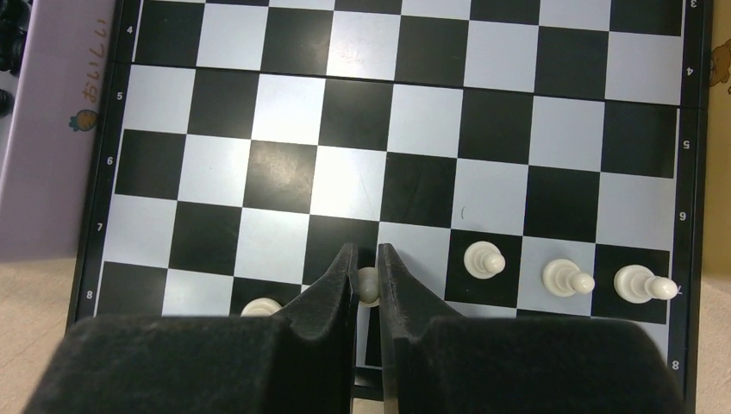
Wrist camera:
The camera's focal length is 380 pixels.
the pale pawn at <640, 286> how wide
1.4 centimeters.
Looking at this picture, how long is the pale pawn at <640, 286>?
2.2 centimeters.
